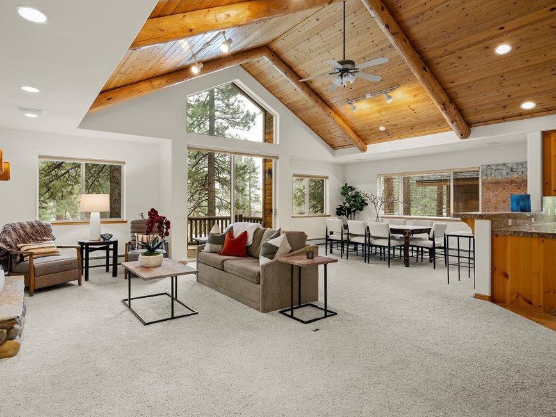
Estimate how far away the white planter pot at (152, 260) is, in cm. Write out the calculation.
Endpoints: (138, 261), (163, 260)
Actual span ≈ 28.2 cm
Span in pixels = √((163 - 138)² + (261 - 260)²) = 25 px
Focal length ≈ 350 px
Depth = focal length · actual span / span in pixels = 350 · 28.2 / 25 = 394.8 cm
